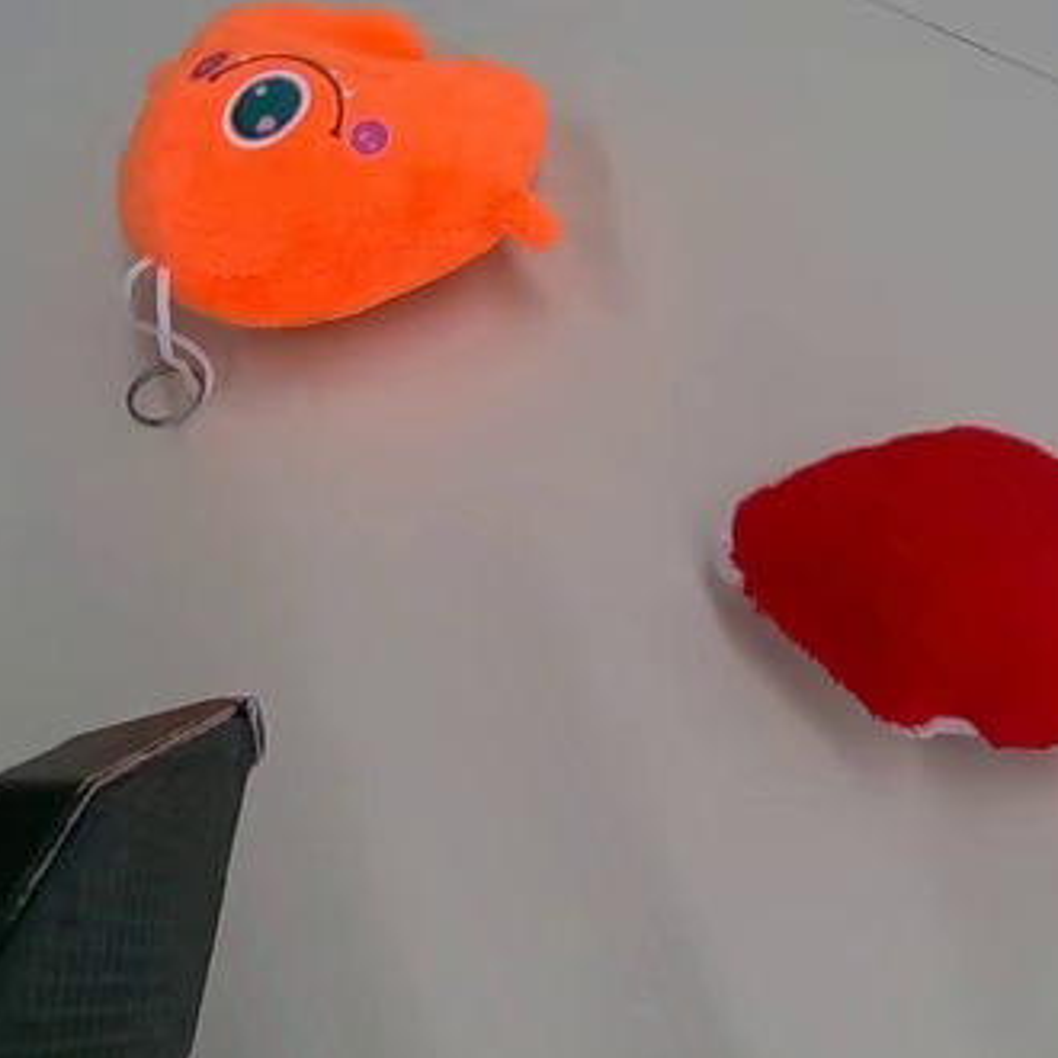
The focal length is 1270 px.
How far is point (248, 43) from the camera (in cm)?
26.9
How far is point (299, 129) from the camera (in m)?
0.259
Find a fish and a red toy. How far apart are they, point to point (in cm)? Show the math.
Fish: pixel (315, 158), depth ≈ 25.9 cm
Red toy: pixel (953, 581), depth ≈ 22.0 cm
Offset across the image ≈ 14.9 cm
Depth offset = 25.9 − 22.0 = 3.9 cm
Distance = √(offset across the image² + depth offset²) = √(14.9² + 3.9²) = 15.4 cm
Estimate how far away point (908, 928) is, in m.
0.228
